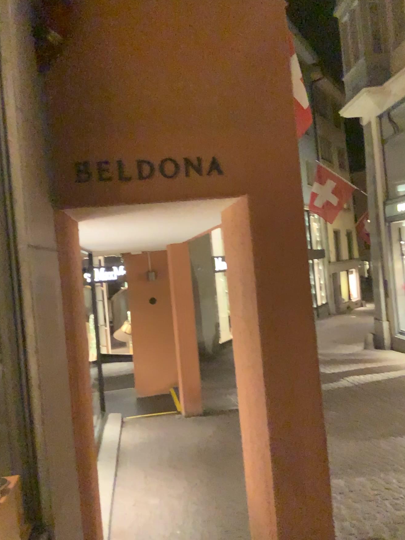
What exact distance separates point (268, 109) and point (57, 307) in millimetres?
1396

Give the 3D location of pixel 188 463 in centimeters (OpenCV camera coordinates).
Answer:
(-14, 192, 492)

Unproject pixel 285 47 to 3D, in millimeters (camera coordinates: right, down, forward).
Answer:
(419, -1127, 2443)

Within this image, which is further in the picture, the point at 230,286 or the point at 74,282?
the point at 230,286

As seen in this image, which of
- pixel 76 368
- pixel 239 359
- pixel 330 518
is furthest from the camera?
pixel 239 359

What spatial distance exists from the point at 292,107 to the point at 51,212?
50.7 inches

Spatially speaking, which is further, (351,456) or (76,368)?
(351,456)

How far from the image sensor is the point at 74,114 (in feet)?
7.47

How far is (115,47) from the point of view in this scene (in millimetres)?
2307

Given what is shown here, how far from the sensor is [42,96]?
207 centimetres

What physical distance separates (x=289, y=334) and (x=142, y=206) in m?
0.97

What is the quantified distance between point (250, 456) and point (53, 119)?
2.19 meters

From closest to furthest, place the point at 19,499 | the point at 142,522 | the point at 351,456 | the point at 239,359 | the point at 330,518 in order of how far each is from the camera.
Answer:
the point at 19,499 < the point at 330,518 < the point at 239,359 < the point at 142,522 < the point at 351,456

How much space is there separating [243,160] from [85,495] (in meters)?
1.80

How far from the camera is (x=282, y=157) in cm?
242

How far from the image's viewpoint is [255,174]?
2408mm

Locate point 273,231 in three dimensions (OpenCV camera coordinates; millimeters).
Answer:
(354, -192, 2423)

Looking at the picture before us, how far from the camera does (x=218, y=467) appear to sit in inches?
188

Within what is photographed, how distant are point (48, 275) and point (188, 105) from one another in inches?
42.9

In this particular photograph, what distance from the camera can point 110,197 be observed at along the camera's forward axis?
91.8 inches

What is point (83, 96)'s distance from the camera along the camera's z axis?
2.29 meters

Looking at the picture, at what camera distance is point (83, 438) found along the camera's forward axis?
93.3 inches
